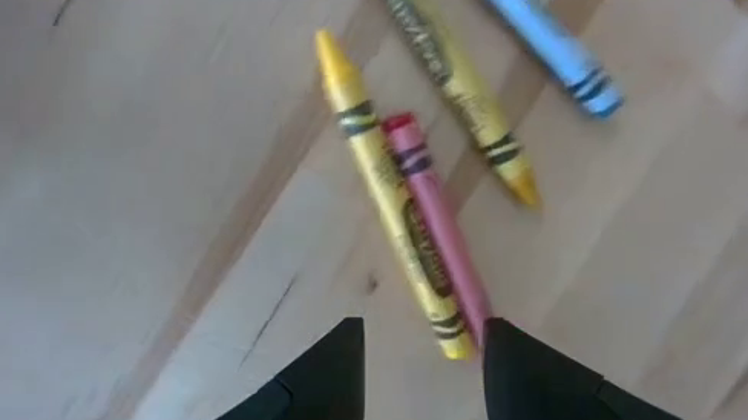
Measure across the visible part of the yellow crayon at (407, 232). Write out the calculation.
Real size ≈ 9.3 cm
Edge pixels: (319, 31), (462, 358)
Apparent size = sqrt((462 - 319)^2 + (358 - 31)^2) = 357 px
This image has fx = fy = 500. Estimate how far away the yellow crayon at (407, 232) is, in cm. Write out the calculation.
Distance = focal length * real size / apparent size = 500 * 9.3 / 357 = 13.0 cm
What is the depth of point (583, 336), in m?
0.160
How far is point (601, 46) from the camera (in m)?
0.137
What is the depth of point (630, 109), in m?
0.144
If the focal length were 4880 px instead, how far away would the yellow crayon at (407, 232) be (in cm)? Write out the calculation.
Distance = focal length * real size / apparent size = 4880 * 9.3 / 357 = 127.1 cm
